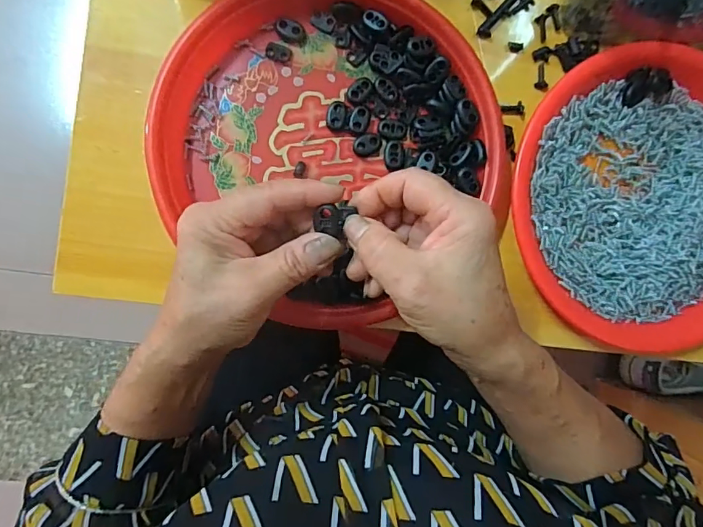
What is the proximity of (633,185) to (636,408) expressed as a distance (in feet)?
1.98

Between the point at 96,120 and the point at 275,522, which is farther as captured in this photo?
the point at 96,120

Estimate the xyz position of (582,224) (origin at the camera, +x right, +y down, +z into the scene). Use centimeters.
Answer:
(18.0, -3.0, 35.7)

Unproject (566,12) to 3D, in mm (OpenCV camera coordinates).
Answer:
(166, -194, 352)

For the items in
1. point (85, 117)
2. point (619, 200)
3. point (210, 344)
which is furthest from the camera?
point (619, 200)

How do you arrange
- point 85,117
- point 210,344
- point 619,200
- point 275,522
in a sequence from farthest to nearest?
1. point 619,200
2. point 85,117
3. point 210,344
4. point 275,522

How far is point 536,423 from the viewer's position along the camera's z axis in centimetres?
27.1

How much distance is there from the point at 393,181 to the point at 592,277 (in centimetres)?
20.3

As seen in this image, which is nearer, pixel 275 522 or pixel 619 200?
pixel 275 522

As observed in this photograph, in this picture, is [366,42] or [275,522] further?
[366,42]

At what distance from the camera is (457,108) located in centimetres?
33.2

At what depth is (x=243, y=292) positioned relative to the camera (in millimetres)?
235

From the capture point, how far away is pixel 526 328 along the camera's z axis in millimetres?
365

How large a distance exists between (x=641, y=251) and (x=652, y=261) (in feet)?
0.04

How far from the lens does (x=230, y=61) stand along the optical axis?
0.33 meters

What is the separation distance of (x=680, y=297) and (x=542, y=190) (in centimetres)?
14.2

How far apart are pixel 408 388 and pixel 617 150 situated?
25.4 centimetres

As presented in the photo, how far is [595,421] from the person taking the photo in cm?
27.9

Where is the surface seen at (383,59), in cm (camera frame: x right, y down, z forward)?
(2.3, -14.7, 33.5)

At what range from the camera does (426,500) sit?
0.23m

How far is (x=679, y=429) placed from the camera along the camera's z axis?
28.09 inches

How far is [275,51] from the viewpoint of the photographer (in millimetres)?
334

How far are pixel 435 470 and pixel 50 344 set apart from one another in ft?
2.69
